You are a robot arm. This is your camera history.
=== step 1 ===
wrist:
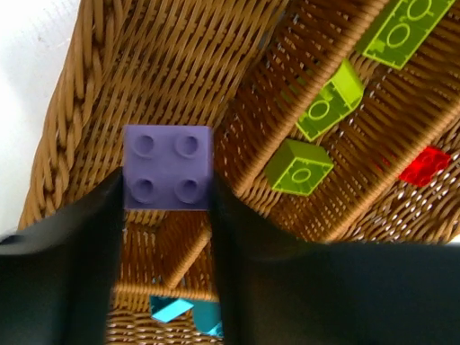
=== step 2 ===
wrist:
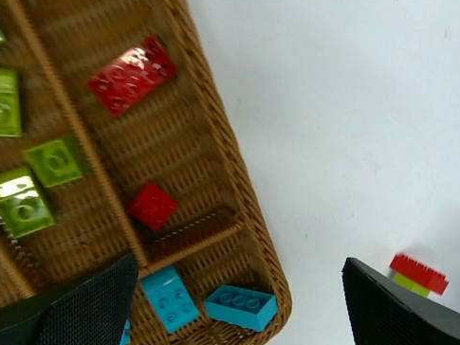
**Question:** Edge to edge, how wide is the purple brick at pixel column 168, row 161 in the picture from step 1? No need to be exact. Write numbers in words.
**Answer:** Thirty-four millimetres

